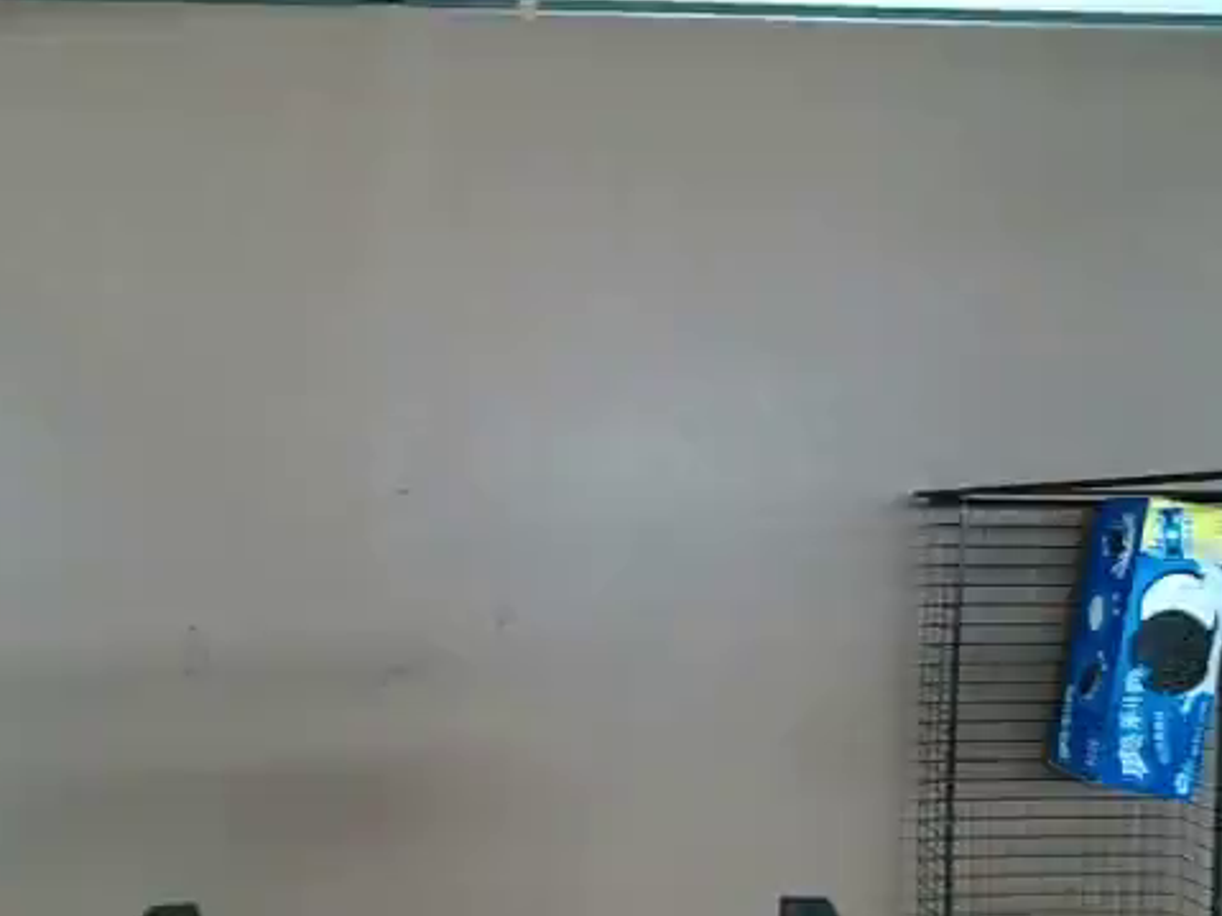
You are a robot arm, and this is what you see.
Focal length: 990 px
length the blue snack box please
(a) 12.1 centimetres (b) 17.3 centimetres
b
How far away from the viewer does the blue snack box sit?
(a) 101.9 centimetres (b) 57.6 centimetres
b
